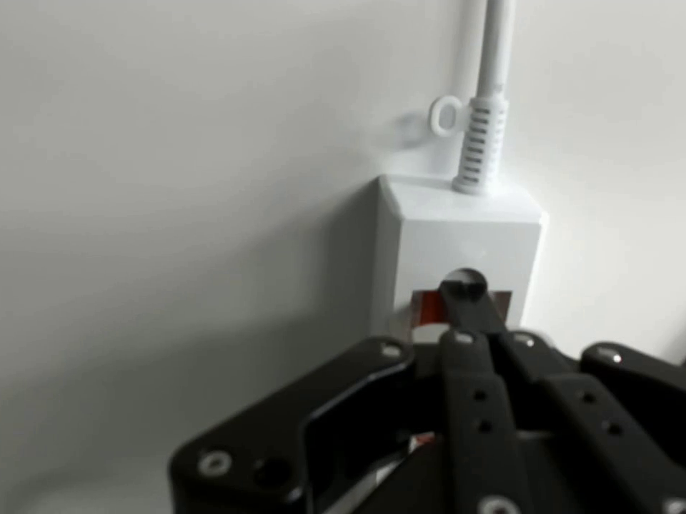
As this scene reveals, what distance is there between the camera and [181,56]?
174 millimetres

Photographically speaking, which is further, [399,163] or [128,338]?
[128,338]

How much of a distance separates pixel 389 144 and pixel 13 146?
0.129 m

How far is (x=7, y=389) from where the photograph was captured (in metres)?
0.229

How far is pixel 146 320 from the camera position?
8.51 inches

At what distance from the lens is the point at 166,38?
172 mm

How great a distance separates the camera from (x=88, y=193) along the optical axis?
0.633 ft

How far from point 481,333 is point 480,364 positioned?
0.83 inches

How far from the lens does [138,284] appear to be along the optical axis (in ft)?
0.686

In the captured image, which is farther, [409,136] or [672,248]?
[672,248]

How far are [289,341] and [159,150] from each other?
9.1cm

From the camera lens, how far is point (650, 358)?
0.384ft

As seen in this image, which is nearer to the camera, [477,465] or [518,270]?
[477,465]

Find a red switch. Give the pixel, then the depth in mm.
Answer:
(431,309), 167 mm

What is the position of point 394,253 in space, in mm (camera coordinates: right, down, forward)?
(16, -1, 164)

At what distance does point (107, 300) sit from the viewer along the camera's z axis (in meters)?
0.211

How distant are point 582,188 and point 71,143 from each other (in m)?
0.186

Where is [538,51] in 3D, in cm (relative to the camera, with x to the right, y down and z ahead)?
(6.6, -7.0, 17.5)
